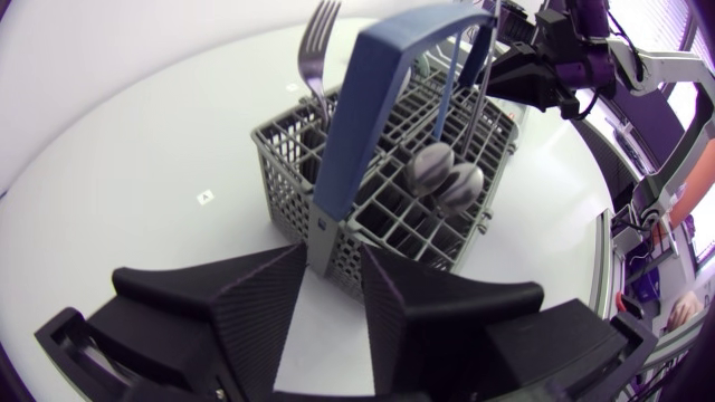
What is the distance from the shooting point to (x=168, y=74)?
0.38 meters

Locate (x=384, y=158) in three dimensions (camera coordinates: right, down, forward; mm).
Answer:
(24, -16, 162)

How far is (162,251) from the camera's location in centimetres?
20.0

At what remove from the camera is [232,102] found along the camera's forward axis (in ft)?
1.15

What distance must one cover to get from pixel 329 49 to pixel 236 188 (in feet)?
1.29

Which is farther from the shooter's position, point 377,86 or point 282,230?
point 282,230

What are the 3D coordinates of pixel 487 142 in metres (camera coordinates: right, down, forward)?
(0.119, -0.034, 0.189)

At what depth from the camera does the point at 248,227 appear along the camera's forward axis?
238 mm

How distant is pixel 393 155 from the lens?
16.6 cm

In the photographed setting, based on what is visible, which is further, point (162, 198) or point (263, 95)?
point (263, 95)

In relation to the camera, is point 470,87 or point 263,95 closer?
point 470,87

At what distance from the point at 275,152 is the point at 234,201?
13.2 cm

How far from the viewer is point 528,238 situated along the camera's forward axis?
285 mm

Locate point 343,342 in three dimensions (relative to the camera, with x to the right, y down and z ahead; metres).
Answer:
(-0.003, 0.138, 0.187)

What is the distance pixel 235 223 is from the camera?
0.24 m

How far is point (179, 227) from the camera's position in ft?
0.72

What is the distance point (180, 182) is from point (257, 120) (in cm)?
13.8

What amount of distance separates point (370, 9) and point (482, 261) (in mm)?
882

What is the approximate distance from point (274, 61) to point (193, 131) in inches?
8.90

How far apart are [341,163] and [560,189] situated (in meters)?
0.50

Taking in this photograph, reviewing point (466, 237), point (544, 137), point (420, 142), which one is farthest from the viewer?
point (544, 137)

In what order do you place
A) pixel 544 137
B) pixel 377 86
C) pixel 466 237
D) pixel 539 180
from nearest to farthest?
pixel 377 86 < pixel 466 237 < pixel 539 180 < pixel 544 137

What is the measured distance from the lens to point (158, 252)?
0.649 feet
